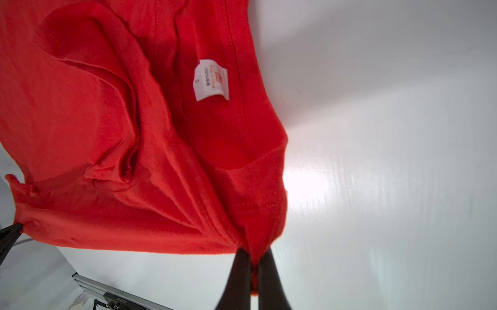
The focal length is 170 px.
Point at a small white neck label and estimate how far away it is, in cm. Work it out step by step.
Pixel: (211, 74)
Edges: (193, 80), (227, 79)
Span in pixels = sqrt((227 - 193)^2 + (80 - 79)^2) = 34 px
Physical span: about 2.4 cm
Distance from the camera = focal length * physical span / span in pixels = 170 * 2.4 / 34 = 12.0 cm
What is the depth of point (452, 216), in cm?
12.1
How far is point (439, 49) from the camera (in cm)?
9.3
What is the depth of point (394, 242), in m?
0.14
